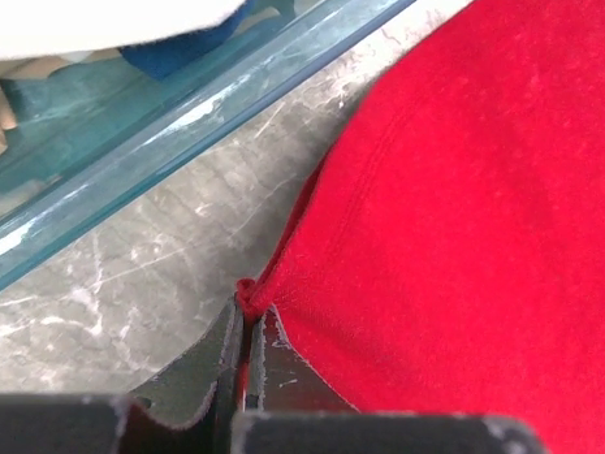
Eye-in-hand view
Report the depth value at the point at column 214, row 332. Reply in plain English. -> I'd estimate 0.113m.
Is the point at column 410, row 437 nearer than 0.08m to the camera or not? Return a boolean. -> true
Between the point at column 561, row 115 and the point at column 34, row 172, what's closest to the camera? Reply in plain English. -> Should be the point at column 34, row 172.
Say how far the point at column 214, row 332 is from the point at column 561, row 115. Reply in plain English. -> Roughly 0.230m.
